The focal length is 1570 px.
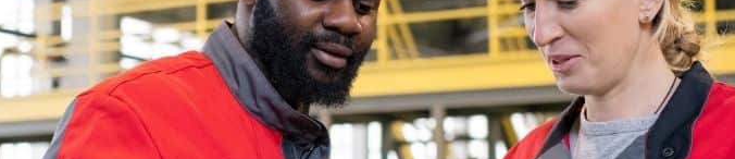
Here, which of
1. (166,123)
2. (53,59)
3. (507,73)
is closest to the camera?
(166,123)

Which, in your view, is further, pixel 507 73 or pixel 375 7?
pixel 507 73

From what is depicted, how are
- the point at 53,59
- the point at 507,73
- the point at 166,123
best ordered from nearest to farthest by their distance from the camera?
the point at 166,123, the point at 507,73, the point at 53,59

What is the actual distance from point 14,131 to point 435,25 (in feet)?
70.7

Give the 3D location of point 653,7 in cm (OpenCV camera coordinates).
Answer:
(45, -11, 250)

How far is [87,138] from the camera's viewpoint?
216cm

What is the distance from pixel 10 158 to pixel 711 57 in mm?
30319

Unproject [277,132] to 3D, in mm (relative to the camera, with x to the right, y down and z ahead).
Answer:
(-141, 83, 2456)

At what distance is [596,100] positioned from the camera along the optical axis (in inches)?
102

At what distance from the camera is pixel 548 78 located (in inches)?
440

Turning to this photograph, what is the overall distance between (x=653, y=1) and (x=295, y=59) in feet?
1.88

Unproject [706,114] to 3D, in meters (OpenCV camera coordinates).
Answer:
(0.52, 0.05, 2.45)

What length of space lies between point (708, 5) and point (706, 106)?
349 inches

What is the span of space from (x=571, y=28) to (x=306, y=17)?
1.34 feet

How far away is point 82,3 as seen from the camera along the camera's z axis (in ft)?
46.7

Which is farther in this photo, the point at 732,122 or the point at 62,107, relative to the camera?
the point at 62,107

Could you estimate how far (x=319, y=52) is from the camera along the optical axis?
244 cm

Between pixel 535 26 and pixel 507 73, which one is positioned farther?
pixel 507 73

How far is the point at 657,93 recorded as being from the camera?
2550 millimetres

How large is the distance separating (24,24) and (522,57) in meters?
20.0

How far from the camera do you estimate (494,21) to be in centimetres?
1138

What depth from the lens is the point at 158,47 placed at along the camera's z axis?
98.9 ft

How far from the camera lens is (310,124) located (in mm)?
2470
